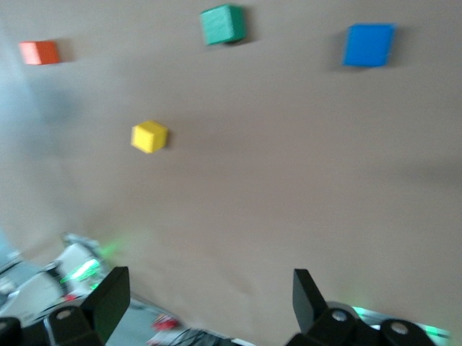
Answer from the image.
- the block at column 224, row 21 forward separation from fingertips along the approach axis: 28.2 cm
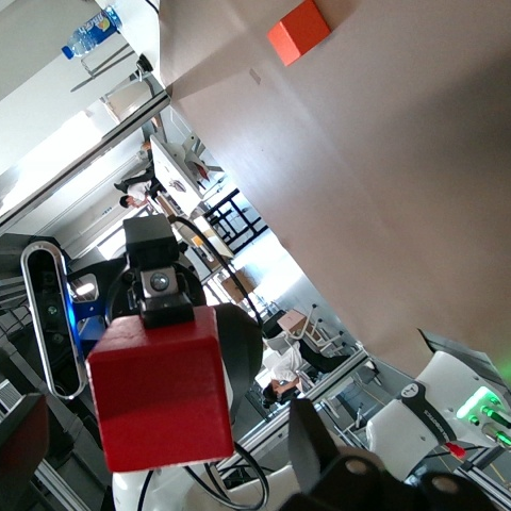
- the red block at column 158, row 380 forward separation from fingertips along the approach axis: 1.9 cm
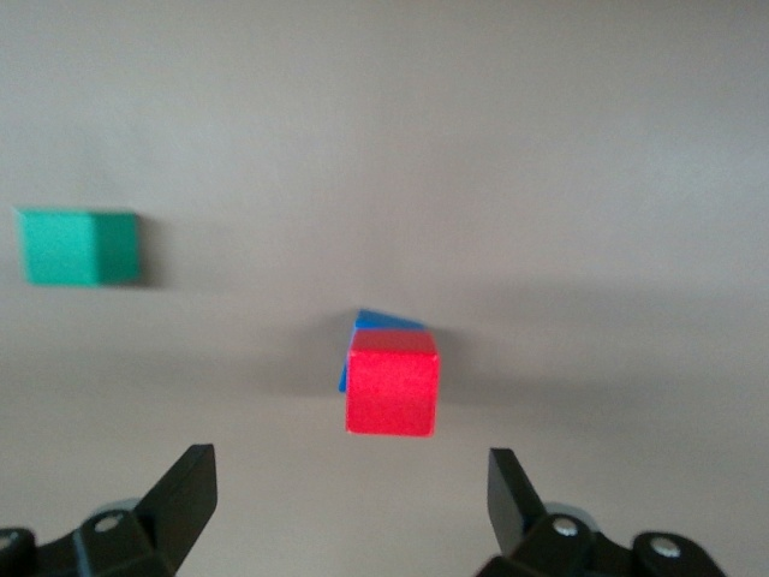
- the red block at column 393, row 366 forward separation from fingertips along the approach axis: 10.5 cm
